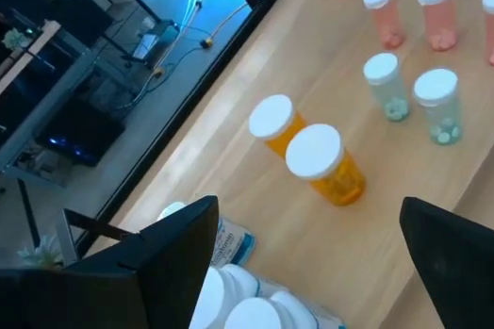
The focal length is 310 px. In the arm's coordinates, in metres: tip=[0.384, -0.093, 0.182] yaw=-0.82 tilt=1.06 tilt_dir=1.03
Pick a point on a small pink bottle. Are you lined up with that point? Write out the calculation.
Small pink bottle: at (382, 14)
Spot straight below the gripper: (388, 299)
Offset right in the picture ≈ 0.056 m
Offset up in the picture ≈ 0.236 m
Picture right, in the arm's axes = (cos(yaw), sin(yaw)) = (cos(-0.82), sin(-0.82)) = (0.682, -0.731)
Picture up, in the arm's axes = (-sin(yaw), cos(yaw)) = (0.731, 0.682)
Move = offset right * picture right + offset up * picture up = 0.056 * (0.682, -0.731) + 0.236 * (0.731, 0.682) = (0.211, 0.120) m
Goal = tip + move = (0.384, -0.093) + (0.211, 0.120) = (0.595, 0.027) m
Distance to move = sqrt(0.211^2 + 0.120^2) = 0.243 m
Lined up (within 0.02 m)? 0.243 >= 0.02, so no
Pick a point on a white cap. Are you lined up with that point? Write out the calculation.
White cap: at (314, 150)
Spot straight below the gripper: (388, 299)
Offset right in the picture ≈ -0.021 m
Offset up in the picture ≈ 0.089 m
Picture right, in the arm's axes = (cos(yaw), sin(yaw)) = (cos(-0.82), sin(-0.82)) = (0.682, -0.731)
Picture up, in the arm's axes = (-sin(yaw), cos(yaw)) = (0.731, 0.682)
Move = offset right * picture right + offset up * picture up = -0.021 * (0.682, -0.731) + 0.089 * (0.731, 0.682) = (0.051, 0.076) m
Goal = tip + move = (0.384, -0.093) + (0.051, 0.076) = (0.435, -0.017) m
Distance to move = sqrt(0.051^2 + 0.076^2) = 0.092 m
Lined up (within 0.02 m)? 0.092 >= 0.02, so no
